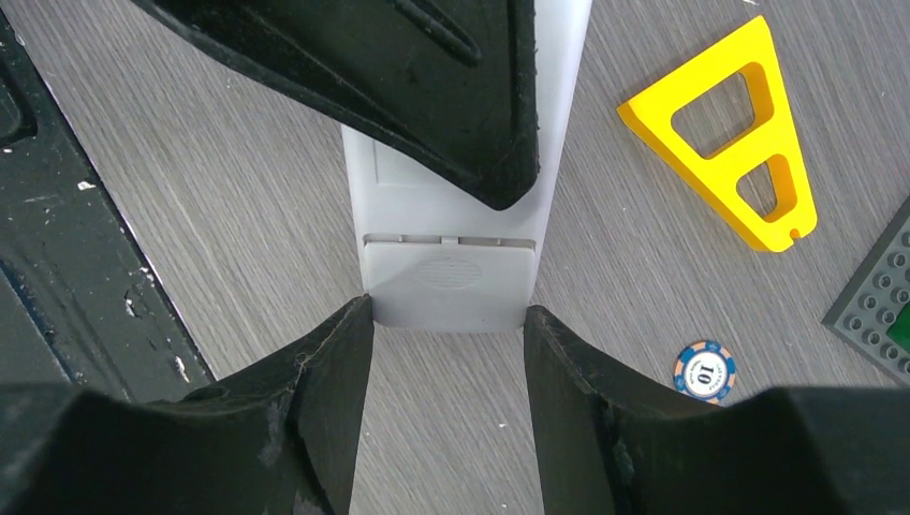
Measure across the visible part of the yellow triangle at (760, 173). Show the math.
Real size ≈ 12.3 cm
Endpoints: (688, 61), (801, 236)
Size in the image = √((801 - 688)² + (236 - 61)²) = 208 px
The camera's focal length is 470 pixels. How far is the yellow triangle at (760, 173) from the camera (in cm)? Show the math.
Depth = focal length × real size / size in the image = 470 × 12.3 / 208 = 27.8 cm
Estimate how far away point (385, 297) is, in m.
0.139
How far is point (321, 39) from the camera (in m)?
0.082
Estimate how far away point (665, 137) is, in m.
0.259
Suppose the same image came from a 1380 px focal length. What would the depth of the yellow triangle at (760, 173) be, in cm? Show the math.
Depth = focal length × real size / size in the image = 1380 × 12.3 / 208 = 81.6 cm
